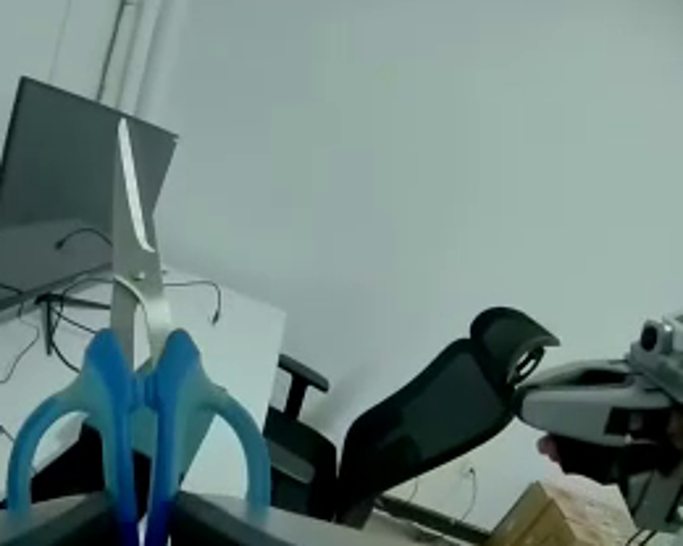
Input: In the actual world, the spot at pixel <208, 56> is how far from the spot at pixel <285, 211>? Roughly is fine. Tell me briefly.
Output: ~64 cm
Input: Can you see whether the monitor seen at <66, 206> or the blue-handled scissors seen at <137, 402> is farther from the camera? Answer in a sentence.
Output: The monitor is further.
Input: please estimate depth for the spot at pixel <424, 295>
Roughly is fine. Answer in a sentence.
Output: The camera is 162 cm from the spot at pixel <424, 295>.
